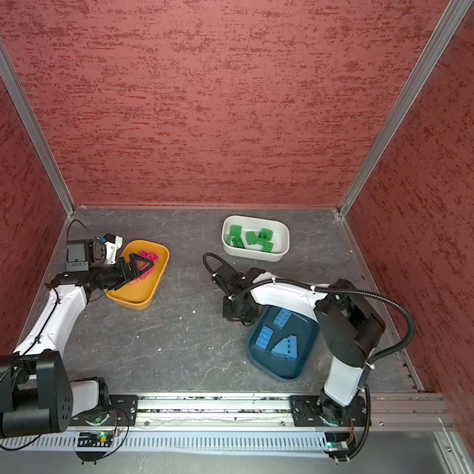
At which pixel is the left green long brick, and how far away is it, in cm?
(236, 241), 110.8 cm
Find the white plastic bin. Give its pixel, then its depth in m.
(281, 240), 1.132 m
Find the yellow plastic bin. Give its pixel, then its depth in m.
(146, 290), 1.002 m
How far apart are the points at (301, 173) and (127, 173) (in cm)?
69.5
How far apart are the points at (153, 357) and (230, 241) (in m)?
0.513
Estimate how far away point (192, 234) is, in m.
1.164
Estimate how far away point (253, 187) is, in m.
1.199
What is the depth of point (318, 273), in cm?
105.1
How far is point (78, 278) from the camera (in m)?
0.613
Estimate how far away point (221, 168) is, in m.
1.119
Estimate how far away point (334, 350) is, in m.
0.524
